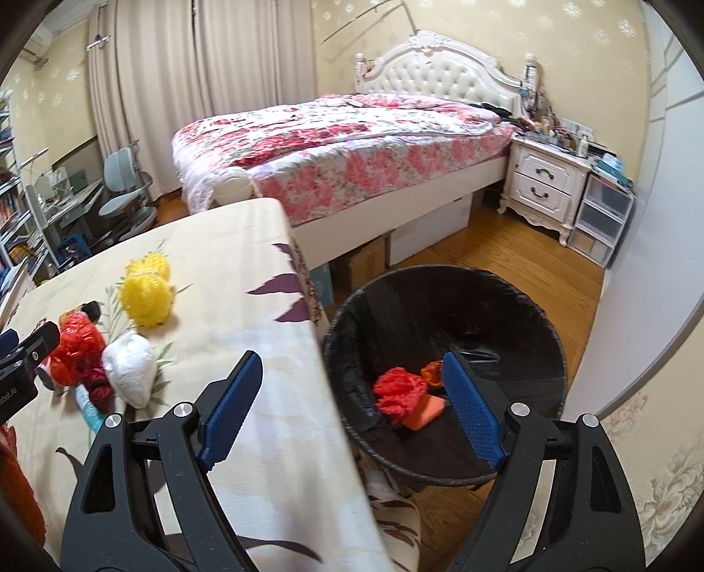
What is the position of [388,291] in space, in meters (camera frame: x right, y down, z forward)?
(0.045, 0.009, 0.342)

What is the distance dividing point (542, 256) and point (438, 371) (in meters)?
1.358

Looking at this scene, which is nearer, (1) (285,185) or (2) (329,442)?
(2) (329,442)

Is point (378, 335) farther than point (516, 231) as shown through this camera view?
No

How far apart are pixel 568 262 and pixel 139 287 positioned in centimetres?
177.8

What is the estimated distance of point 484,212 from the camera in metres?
1.622

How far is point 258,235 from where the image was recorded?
0.309m

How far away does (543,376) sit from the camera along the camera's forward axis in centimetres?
23.8

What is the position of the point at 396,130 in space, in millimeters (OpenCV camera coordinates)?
(153, -545, 849)

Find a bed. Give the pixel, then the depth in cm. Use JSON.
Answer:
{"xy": [352, 145], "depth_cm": 73.8}

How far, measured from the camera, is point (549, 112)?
3.978ft

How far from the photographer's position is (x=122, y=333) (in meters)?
0.193

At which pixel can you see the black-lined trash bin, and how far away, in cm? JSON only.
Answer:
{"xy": [545, 325], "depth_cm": 26.5}

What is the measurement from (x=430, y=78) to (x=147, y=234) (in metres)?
2.386

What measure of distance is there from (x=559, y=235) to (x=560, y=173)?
0.456 meters

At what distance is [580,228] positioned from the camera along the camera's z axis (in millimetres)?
1210

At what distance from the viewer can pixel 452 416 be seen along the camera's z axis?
28.8cm

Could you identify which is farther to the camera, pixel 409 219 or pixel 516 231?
pixel 516 231

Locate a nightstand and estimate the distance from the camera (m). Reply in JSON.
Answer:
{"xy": [545, 185], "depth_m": 1.244}

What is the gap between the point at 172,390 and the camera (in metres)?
0.156
